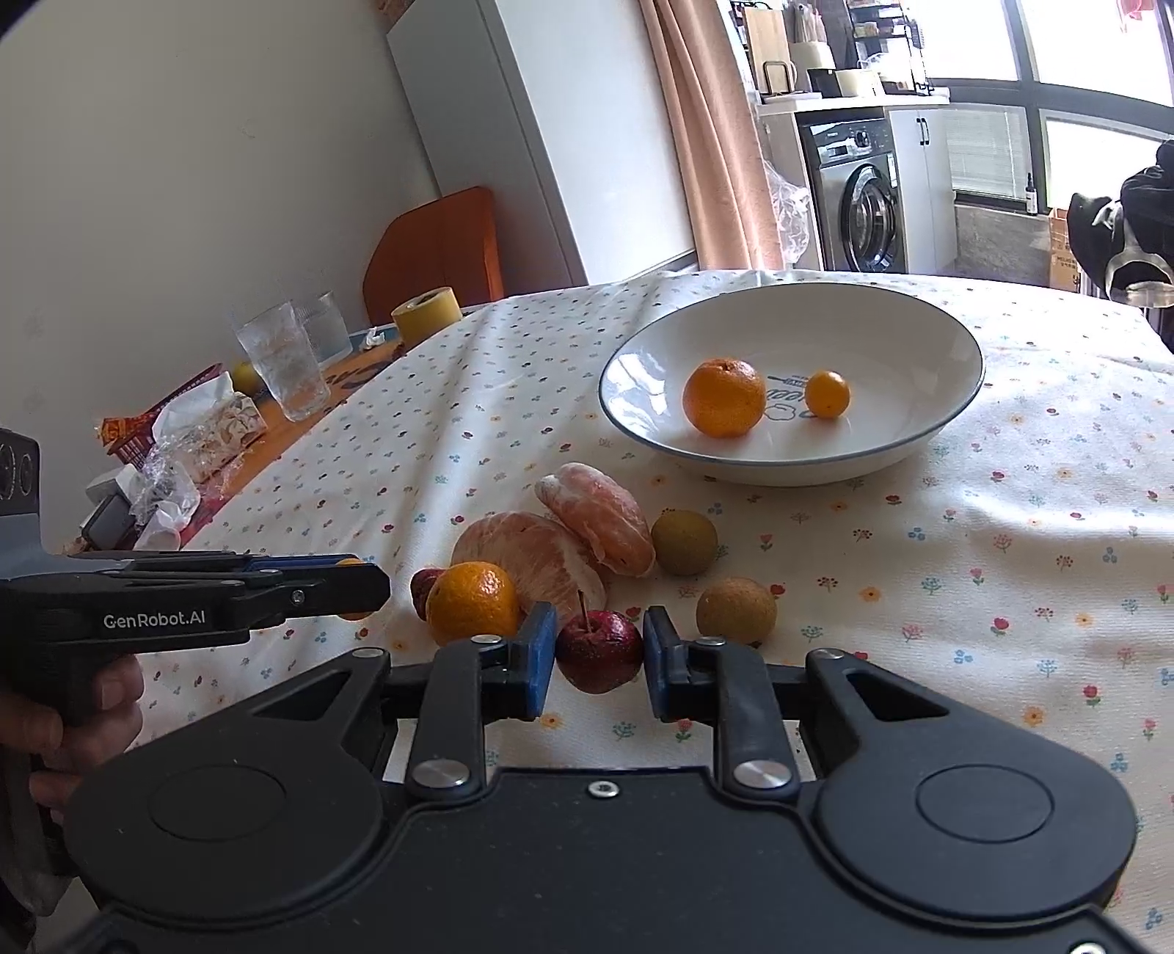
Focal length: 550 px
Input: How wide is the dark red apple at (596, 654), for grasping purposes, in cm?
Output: Side to side, the width of the dark red apple at (596, 654) is about 2 centimeters.
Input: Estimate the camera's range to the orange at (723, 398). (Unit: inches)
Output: Seen from the camera, the orange at (723, 398) lies at a depth of 10 inches.
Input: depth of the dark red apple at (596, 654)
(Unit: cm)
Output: In this image, the depth of the dark red apple at (596, 654) is roughly 12 centimeters.
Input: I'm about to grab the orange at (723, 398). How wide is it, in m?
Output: Side to side, the width of the orange at (723, 398) is about 0.04 meters.
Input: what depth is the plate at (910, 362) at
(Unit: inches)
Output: From the viewpoint of this photo, the plate at (910, 362) is 11 inches away.
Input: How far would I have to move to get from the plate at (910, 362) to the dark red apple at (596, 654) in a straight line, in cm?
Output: The real-world distance between the plate at (910, 362) and the dark red apple at (596, 654) is approximately 25 centimeters.
